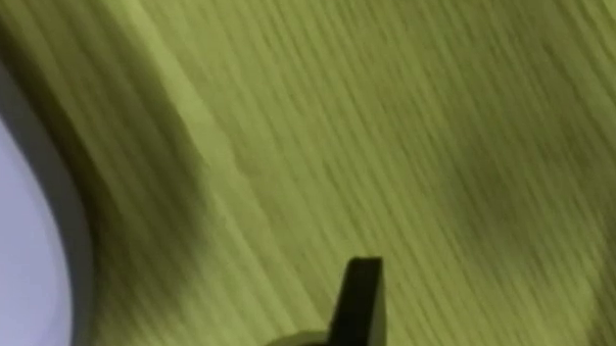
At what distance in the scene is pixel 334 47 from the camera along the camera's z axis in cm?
18.3

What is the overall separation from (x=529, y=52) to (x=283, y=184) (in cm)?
7.0

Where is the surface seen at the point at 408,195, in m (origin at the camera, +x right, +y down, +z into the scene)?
(0.025, 0.006, 0.185)

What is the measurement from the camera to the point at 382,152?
0.185 metres

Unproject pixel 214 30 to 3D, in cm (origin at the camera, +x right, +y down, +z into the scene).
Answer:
(-2.2, -3.5, 19.1)

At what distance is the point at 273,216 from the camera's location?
0.196 m

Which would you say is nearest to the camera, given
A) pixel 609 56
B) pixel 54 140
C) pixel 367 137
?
pixel 609 56

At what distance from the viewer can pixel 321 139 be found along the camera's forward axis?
0.188 meters

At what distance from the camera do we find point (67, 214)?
18.7cm

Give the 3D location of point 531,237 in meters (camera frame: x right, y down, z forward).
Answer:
(0.055, 0.016, 0.178)

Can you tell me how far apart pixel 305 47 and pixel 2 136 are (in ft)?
0.225

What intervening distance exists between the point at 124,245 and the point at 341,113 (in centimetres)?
7.0

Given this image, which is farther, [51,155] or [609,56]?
[51,155]

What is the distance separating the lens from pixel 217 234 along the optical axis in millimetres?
201

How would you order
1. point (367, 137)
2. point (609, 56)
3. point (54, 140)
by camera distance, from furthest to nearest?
1. point (54, 140)
2. point (367, 137)
3. point (609, 56)

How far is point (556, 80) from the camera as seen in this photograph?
0.556 feet

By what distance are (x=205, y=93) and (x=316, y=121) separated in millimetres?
29

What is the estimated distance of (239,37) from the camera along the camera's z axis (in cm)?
18.9

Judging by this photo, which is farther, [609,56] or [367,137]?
[367,137]

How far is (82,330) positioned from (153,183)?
40 millimetres

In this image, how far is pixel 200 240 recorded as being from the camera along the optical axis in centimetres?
20.3

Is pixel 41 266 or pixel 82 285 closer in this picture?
pixel 82 285

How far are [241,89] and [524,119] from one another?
0.230 feet
